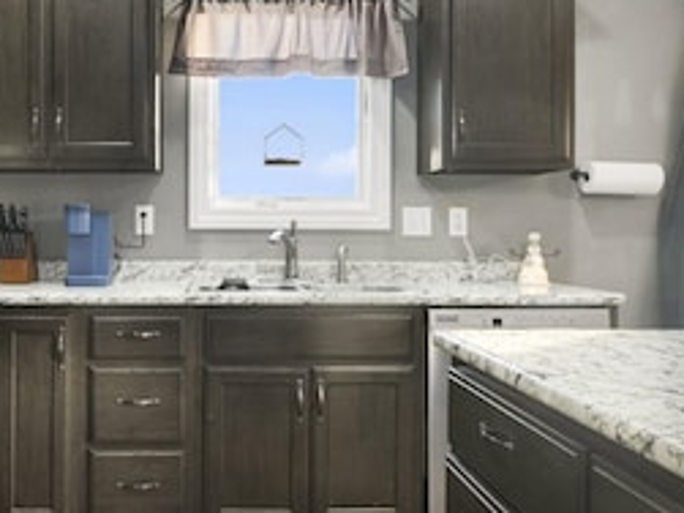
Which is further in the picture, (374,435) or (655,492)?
(374,435)

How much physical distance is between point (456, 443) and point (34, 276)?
2100 millimetres

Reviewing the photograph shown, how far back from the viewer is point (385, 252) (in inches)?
138

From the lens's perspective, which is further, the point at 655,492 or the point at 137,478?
the point at 137,478

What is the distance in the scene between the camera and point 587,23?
12.1 feet

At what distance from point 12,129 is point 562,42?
2.17m

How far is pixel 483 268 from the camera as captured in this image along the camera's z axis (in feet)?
11.7

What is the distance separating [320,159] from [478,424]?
6.93ft

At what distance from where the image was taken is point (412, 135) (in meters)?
3.53

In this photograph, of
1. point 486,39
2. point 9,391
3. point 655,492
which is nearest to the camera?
point 655,492

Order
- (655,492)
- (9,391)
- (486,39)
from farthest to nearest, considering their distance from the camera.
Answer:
(486,39)
(9,391)
(655,492)

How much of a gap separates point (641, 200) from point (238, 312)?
1990 mm

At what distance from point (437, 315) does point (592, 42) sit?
5.27 ft

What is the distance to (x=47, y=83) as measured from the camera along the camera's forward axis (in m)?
2.93

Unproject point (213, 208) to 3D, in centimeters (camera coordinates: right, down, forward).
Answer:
(-56, -21, 340)

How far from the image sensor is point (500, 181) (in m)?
3.60

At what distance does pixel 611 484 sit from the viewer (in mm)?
1055

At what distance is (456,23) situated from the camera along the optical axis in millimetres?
3173

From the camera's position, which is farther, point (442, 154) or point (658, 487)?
point (442, 154)

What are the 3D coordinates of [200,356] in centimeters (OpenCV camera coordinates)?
(-51, 35, 276)

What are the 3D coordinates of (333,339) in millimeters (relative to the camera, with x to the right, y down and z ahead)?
(-43, 287, 2823)

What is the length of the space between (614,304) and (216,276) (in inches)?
60.1

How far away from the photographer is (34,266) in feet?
10.3
